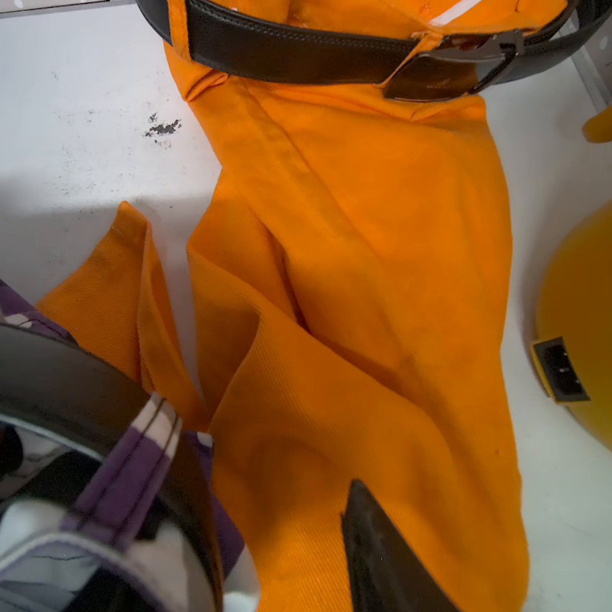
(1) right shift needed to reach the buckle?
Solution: yes
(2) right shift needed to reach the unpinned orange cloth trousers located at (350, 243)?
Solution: yes
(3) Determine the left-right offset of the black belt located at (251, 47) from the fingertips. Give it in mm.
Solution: left: 7 mm
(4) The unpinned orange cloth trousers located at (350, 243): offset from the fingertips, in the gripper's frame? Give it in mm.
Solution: right: 45 mm, then up: 33 mm, then forward: 112 mm
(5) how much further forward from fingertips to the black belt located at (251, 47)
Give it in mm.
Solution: 173 mm
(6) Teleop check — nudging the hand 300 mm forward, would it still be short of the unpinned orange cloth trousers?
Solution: no
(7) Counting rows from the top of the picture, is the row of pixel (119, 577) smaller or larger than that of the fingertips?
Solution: larger
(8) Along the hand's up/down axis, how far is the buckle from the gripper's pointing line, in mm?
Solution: up: 113 mm
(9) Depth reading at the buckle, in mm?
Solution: 223 mm
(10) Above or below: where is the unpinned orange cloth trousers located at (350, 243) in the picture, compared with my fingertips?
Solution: above
